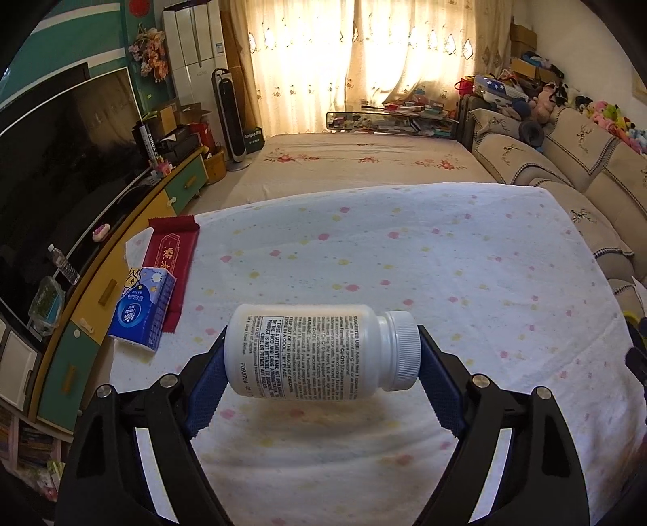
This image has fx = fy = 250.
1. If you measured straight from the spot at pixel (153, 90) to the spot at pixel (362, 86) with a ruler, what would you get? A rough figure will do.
2.0 meters
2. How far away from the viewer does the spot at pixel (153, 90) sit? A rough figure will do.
1.3 meters
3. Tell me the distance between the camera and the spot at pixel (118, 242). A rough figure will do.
1.0 meters
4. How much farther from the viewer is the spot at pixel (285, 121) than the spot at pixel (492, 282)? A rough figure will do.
2.1 meters
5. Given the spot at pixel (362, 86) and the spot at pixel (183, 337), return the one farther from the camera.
The spot at pixel (362, 86)
